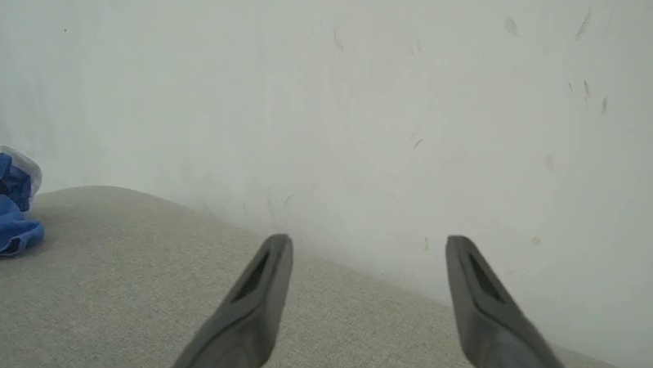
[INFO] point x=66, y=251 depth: 430 mm
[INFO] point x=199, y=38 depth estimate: 606 mm
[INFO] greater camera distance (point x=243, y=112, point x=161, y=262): point x=243, y=112
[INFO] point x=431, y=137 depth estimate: 433 mm
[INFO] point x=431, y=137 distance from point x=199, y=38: 377 mm
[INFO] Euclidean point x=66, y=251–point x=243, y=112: 281 mm
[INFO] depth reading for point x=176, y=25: 629 mm
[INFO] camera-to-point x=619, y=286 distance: 359 mm
